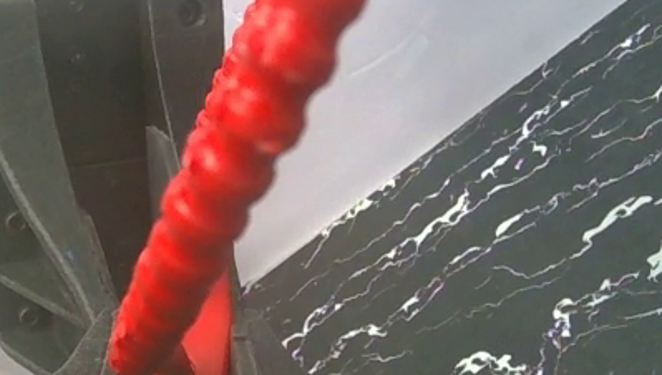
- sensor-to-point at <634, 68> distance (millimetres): 649
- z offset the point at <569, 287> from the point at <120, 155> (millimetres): 339
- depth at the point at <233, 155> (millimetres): 80
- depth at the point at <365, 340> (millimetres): 628
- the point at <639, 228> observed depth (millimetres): 545
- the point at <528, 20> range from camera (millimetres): 767
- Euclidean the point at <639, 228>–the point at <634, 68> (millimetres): 166
